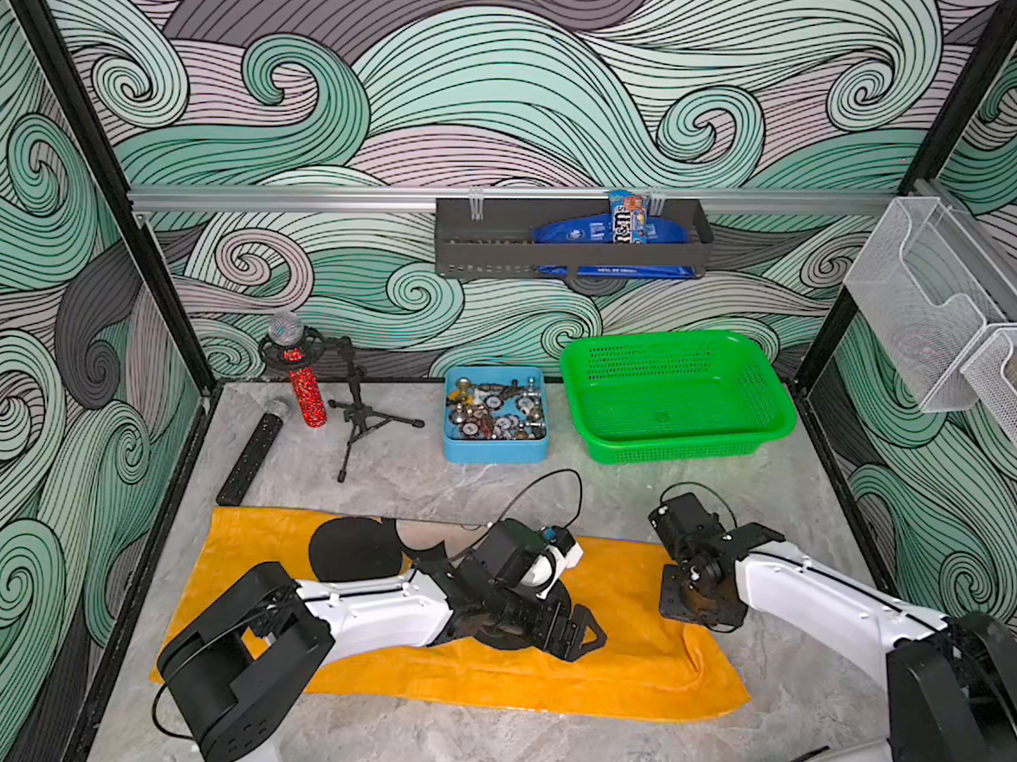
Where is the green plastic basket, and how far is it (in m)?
(682, 397), 1.197 m
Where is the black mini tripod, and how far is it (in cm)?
(360, 417), 109.3 cm
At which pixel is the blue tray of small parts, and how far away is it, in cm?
(498, 415), 117.3 cm
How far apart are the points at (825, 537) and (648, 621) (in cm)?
34.0
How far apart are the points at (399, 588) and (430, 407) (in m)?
0.631
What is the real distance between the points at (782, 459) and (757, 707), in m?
0.453
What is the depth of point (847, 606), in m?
0.521
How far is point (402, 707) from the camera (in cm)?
84.4
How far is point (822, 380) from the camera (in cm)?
123.3
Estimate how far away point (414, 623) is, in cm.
59.8
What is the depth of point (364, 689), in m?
0.851
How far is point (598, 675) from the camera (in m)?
0.854
